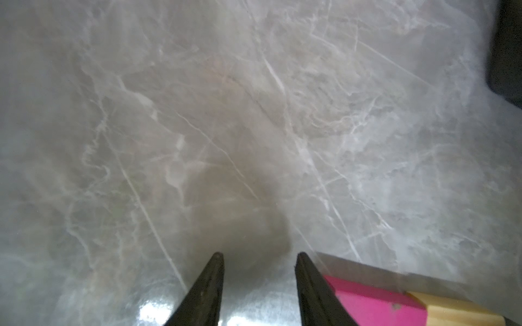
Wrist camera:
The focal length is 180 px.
**Question:** what correction lines the end effector up with the magenta block at (375, 299)? horizontal and vertical
Tell me briefly.
**Answer:** About 0.064 m to the right and 0.022 m down.

